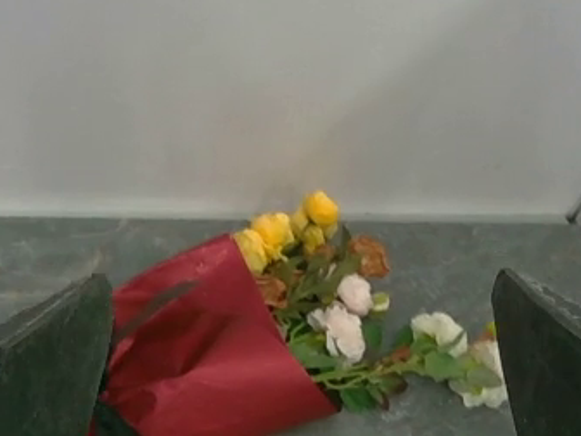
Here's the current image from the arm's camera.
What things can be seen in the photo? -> Flowers, red wrapping, gripper fingers, grey surface, pale wall
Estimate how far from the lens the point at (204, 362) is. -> 59.7 centimeters.
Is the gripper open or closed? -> The gripper is open, with its two fingers spread wide apart.
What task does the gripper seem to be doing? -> It seems to be reaching toward a bouquet, perhaps to pick it up or arrange the flowers.
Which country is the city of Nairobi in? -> Nairobi is in Kenya.
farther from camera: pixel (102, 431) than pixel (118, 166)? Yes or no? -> No.
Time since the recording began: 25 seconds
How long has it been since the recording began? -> It has been 25 seconds since the recording began.
